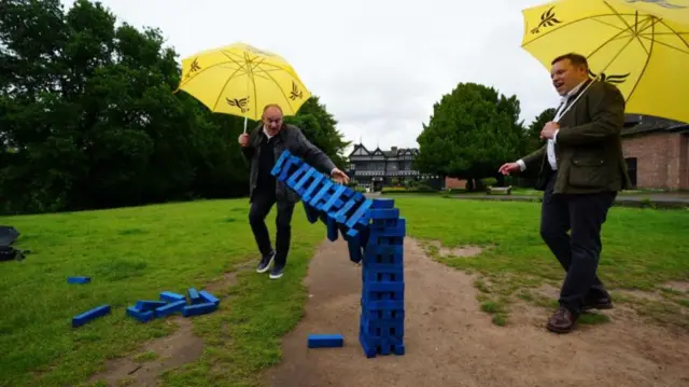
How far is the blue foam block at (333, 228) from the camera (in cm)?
327.8
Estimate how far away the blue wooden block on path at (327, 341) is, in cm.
319.5
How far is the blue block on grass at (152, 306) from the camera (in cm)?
394.1
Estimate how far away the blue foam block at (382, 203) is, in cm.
311.5
